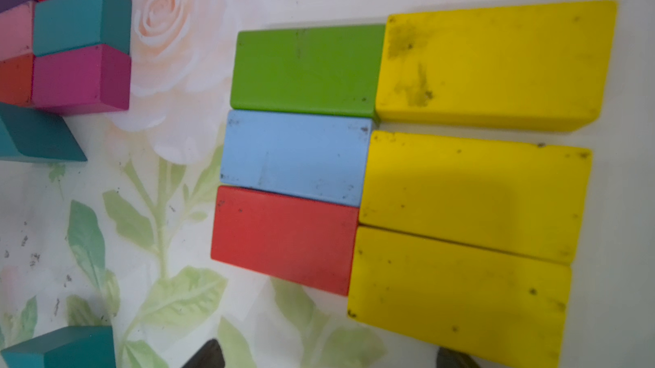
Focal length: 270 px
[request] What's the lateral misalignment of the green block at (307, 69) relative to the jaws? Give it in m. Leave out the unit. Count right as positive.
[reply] -0.009
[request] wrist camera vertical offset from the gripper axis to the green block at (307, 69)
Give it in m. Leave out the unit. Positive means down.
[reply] -0.081
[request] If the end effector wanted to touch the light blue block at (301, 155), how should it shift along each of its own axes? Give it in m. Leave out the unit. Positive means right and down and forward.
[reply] [-0.011, -0.054, +0.036]
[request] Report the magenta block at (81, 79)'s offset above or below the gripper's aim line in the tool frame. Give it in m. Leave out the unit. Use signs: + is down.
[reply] -0.074
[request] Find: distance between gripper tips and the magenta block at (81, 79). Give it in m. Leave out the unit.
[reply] 0.181
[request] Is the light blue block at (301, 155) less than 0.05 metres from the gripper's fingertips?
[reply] nope
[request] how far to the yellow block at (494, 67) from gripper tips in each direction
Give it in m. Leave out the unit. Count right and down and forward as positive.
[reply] [+0.049, -0.083, +0.027]
